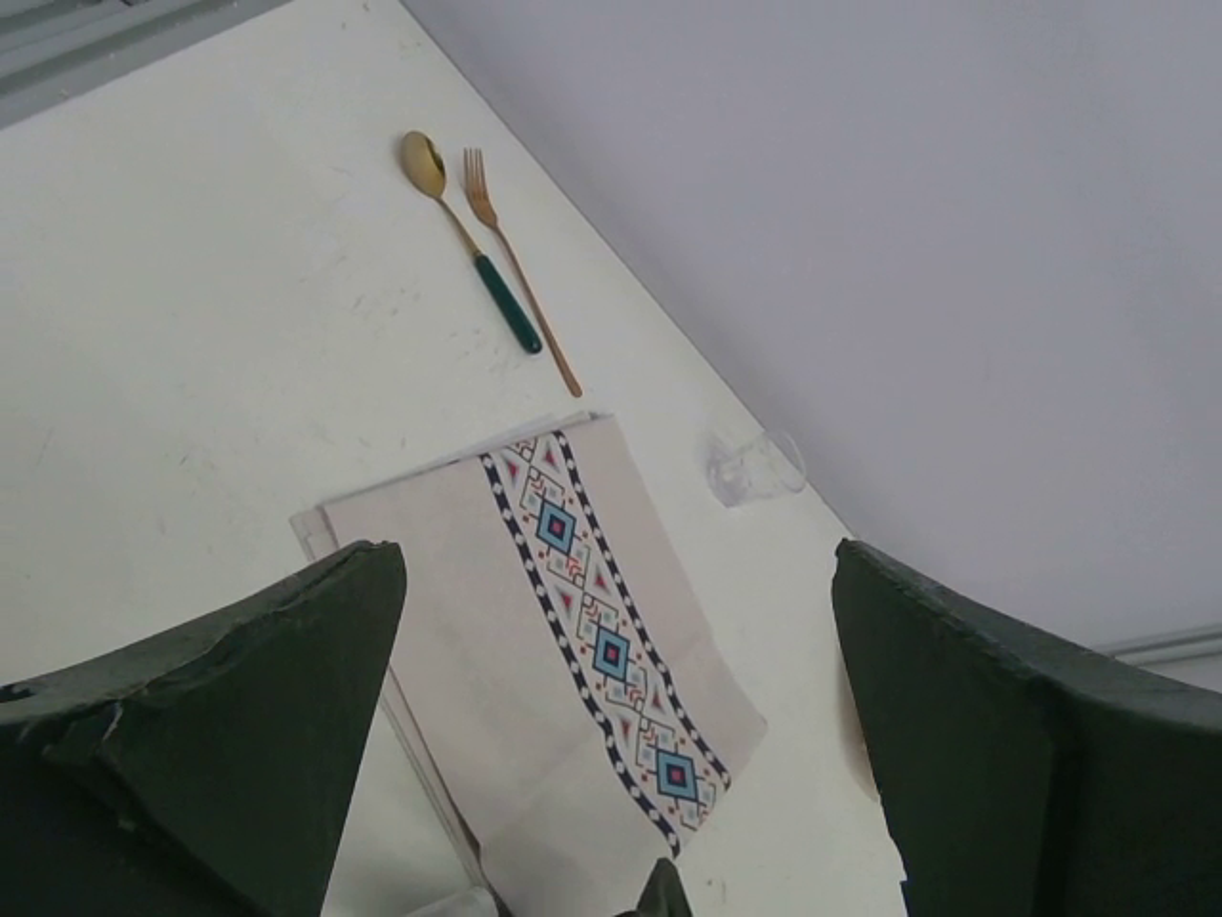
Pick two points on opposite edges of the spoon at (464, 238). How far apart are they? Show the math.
True span ≈ 18.1 cm
Edges: (406, 136), (529, 352)
Span in the image = √((529 − 406)² + (352 − 136)²) = 249 px
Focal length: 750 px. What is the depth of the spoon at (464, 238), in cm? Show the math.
Depth = focal length × true span / span in the image = 750 × 18.1 / 249 = 54.5 cm
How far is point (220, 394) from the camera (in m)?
0.386
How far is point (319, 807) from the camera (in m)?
0.111
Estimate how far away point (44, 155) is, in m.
0.365
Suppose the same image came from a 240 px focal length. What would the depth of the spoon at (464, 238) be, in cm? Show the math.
Depth = focal length × true span / span in the image = 240 × 18.1 / 249 = 17.4 cm
